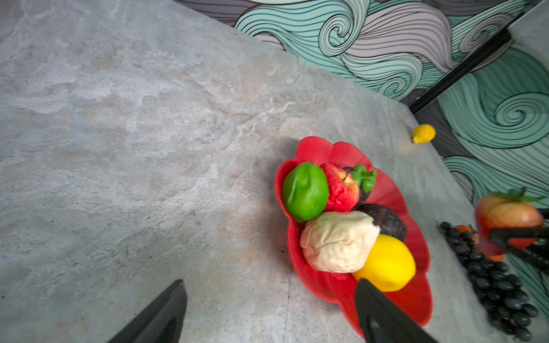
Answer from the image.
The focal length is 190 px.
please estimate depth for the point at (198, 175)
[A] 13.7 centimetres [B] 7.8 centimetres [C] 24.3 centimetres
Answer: [C]
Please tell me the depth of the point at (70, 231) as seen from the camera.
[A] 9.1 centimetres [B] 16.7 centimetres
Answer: [B]
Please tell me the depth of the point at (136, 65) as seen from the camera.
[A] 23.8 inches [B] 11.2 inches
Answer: [B]
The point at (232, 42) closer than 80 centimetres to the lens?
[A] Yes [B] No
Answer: [A]
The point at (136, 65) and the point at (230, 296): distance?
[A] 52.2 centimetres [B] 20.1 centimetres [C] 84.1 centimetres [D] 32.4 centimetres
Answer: [D]
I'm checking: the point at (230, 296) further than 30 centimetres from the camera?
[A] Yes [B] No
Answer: [B]
